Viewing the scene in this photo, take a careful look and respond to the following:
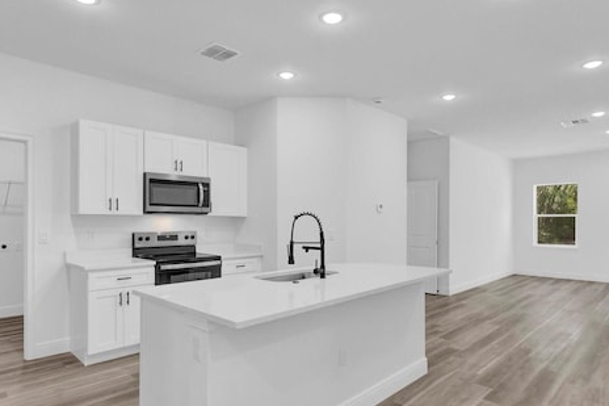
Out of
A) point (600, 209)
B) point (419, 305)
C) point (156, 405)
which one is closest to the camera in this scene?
point (156, 405)

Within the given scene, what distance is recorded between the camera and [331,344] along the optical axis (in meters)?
2.48

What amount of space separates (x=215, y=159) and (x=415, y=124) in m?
3.10

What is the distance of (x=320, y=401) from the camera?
2.39 metres

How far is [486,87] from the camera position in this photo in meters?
4.49

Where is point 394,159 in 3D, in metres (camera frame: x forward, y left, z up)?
(5.59, -1.24, 0.58)

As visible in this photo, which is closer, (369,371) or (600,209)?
(369,371)

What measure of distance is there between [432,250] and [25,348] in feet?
19.2

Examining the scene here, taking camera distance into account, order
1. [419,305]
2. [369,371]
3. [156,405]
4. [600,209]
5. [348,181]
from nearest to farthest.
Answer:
[156,405], [369,371], [419,305], [348,181], [600,209]

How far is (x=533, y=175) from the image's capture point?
30.5 ft

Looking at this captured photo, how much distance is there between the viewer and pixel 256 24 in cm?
313

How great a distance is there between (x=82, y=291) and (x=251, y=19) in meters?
2.83

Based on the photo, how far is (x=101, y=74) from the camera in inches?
165

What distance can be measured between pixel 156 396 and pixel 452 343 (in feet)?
10.2

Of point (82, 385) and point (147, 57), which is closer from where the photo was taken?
point (82, 385)

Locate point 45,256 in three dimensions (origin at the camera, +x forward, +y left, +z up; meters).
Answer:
(3.91, 2.49, -0.53)

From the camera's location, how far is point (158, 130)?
4.74 metres

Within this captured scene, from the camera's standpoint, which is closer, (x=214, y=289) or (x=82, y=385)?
(x=214, y=289)

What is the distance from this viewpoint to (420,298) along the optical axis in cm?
331

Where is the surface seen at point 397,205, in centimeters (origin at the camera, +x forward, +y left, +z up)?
(557, -128, -5)

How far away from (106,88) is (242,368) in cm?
362

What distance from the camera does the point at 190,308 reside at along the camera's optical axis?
5.99 feet

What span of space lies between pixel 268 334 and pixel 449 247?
17.7ft
